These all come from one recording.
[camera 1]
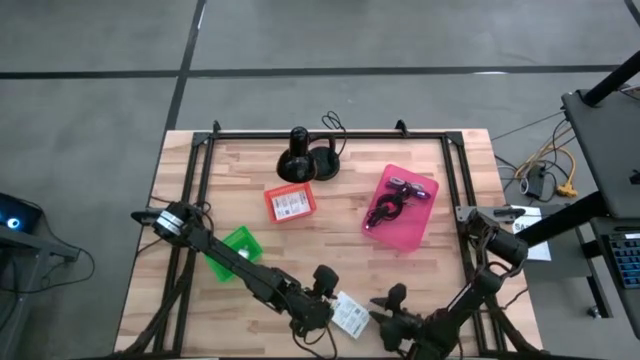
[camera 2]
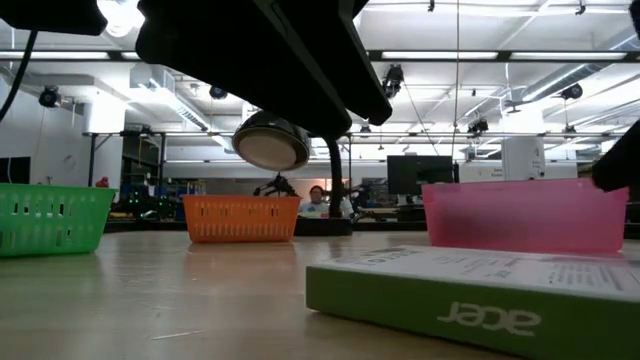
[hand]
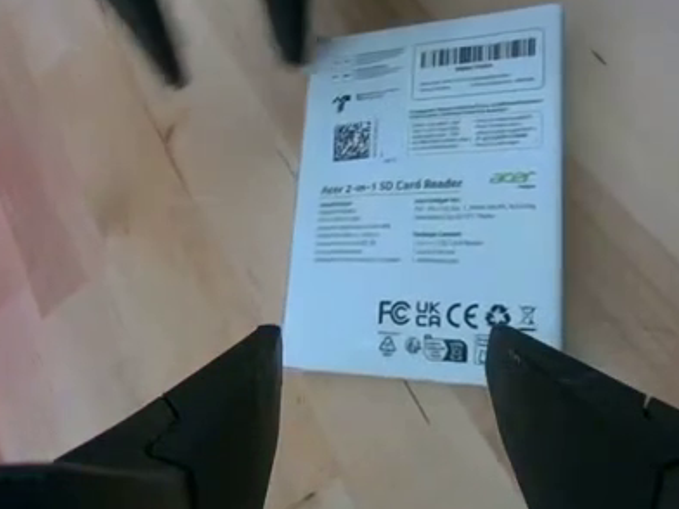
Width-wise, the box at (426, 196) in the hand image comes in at 8.2 centimeters.
